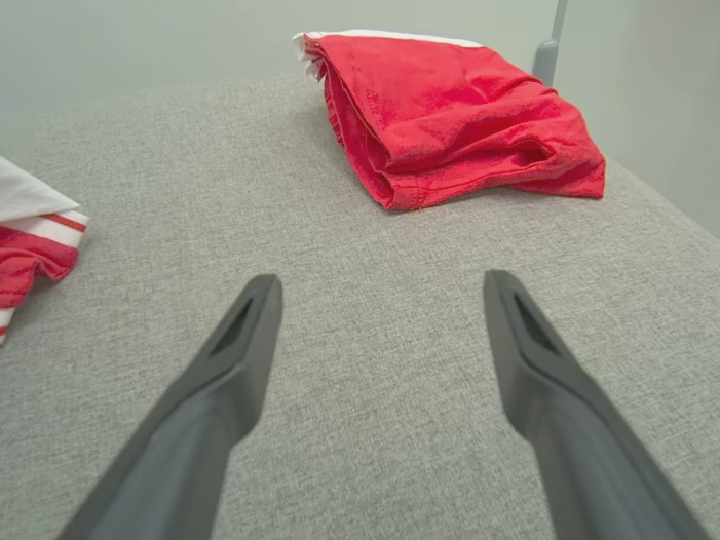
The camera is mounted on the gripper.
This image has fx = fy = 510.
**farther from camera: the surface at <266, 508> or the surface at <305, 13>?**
the surface at <305, 13>

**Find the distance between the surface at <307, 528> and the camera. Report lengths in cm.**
15.9 centimeters

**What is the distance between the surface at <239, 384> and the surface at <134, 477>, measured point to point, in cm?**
2.2 centimeters

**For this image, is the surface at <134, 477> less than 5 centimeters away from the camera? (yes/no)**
no

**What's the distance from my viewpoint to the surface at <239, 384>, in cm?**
8.3 centimeters

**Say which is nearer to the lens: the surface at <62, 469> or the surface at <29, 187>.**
the surface at <62, 469>

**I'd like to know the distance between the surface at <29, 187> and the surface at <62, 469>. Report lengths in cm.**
11.9 centimeters

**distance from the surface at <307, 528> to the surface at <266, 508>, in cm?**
1.4 centimeters

